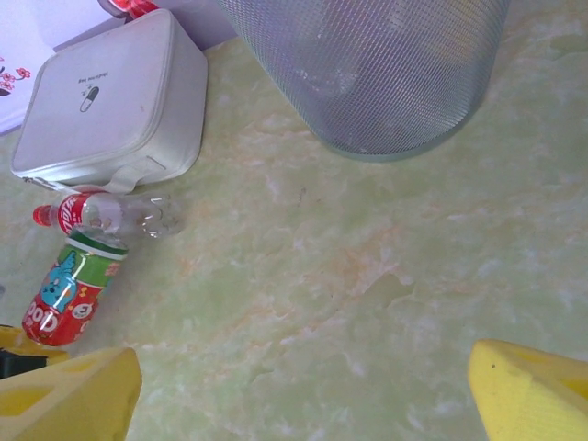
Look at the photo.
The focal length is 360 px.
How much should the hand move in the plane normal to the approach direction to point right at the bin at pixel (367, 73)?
0.052m right; 0.060m up.
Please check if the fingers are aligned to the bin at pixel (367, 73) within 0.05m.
Nope.
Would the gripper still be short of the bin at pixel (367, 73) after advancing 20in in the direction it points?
Nope.
